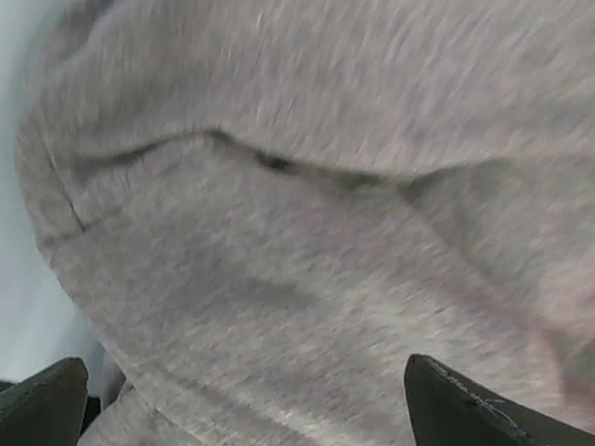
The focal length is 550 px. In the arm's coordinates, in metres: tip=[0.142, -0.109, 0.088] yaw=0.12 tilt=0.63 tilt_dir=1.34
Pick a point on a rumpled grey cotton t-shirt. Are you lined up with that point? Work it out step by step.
Rumpled grey cotton t-shirt: pixel (359, 242)
Where the gripper would land, going straight down: (217, 322)
Gap right in the picture ≈ 0.053 m
Gap up in the picture ≈ 0.024 m
Picture right, in the arm's axes = (cos(yaw), sin(yaw)) = (cos(0.12), sin(0.12)) = (0.993, 0.120)
Picture up, in the arm's axes = (-sin(yaw), cos(yaw)) = (-0.120, 0.993)
Move = gap right × picture right + gap up × picture up = 0.053 × (0.993, 0.120) + 0.024 × (-0.120, 0.993) = (0.050, 0.030) m
Target = tip + move = (0.142, -0.109) + (0.050, 0.030) = (0.192, -0.079) m
Length of the move = √(0.050² + 0.030²) = 0.058 m
Lined up (within 0.02 m)? 0.058 ≥ 0.02, so no
